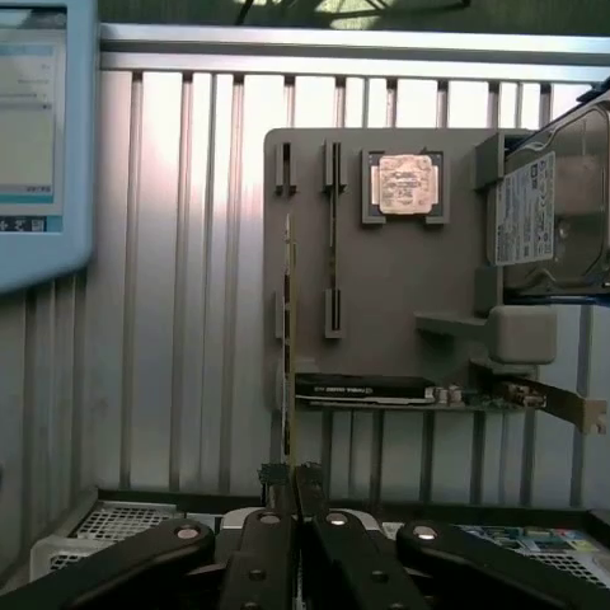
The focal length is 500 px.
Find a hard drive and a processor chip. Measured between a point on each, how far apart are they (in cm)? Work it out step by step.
Hard drive: at (575, 229), depth ≈ 26.6 cm
Processor chip: at (408, 177), depth ≈ 36.7 cm
Gap in the image plane ≈ 8.1 cm
Depth gap = 36.7 − 26.6 = 10.1 cm
Total distance = √(gap in the image plane² + depth gap²) = √(8.1² + 10.1²) = 12.9 cm
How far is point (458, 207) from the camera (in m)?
0.380
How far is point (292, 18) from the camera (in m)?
1.196
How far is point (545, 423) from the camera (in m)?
0.390
